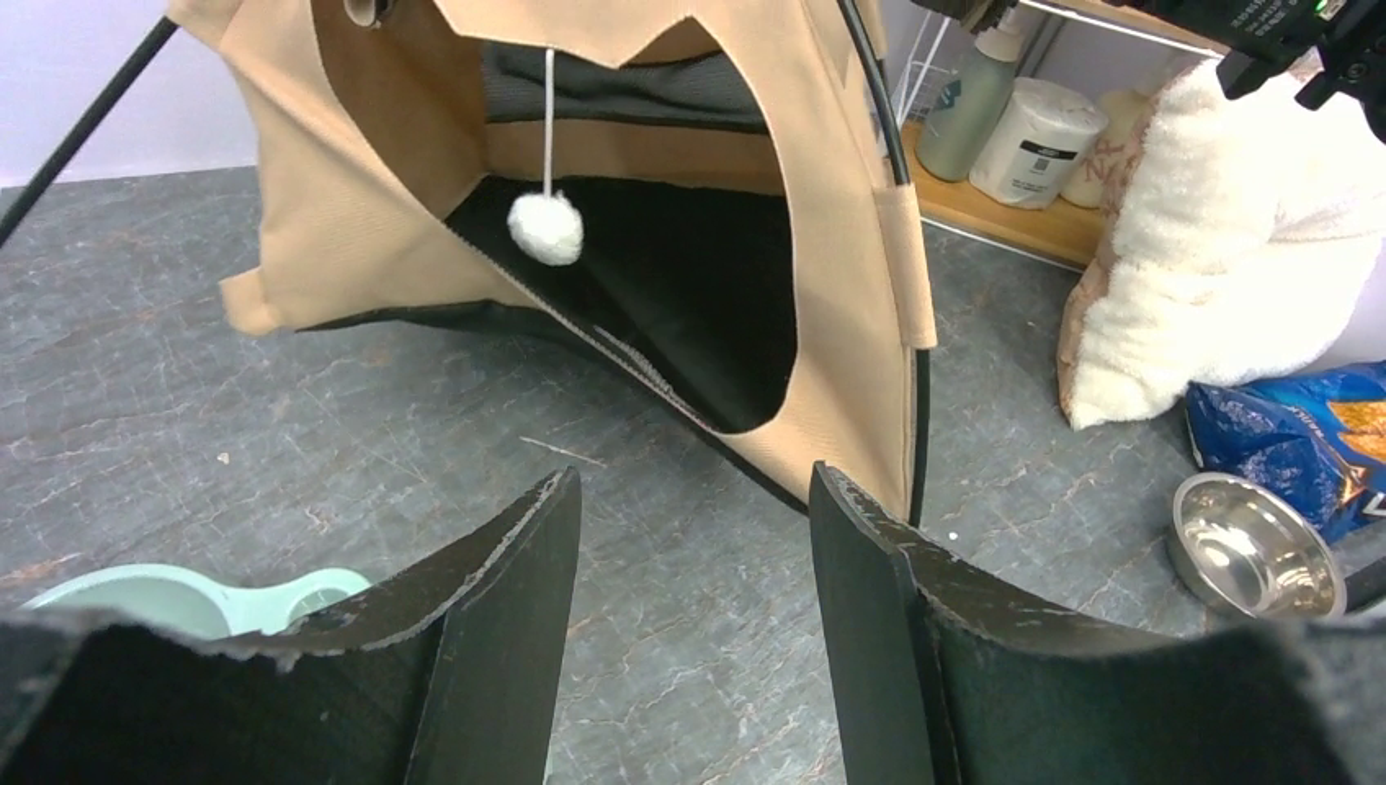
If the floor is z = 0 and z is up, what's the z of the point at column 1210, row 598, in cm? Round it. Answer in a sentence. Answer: It's 2 cm up.
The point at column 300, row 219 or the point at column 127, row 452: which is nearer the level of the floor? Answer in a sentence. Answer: It's the point at column 127, row 452.
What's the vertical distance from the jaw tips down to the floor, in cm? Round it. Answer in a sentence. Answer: The tips are 34 cm up.
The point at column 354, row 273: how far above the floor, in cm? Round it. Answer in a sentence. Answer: Its height is 19 cm.
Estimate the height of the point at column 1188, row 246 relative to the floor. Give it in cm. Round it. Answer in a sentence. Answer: Its height is 17 cm.
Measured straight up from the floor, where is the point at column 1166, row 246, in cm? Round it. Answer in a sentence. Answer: Its height is 16 cm.
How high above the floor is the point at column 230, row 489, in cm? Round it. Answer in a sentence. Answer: It's 0 cm up.
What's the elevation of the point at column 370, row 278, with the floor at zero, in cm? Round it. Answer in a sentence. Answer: It's 19 cm up.
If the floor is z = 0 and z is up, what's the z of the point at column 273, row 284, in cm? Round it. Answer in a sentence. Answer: Its height is 18 cm.
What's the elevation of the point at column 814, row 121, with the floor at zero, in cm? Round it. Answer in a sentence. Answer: It's 32 cm up.
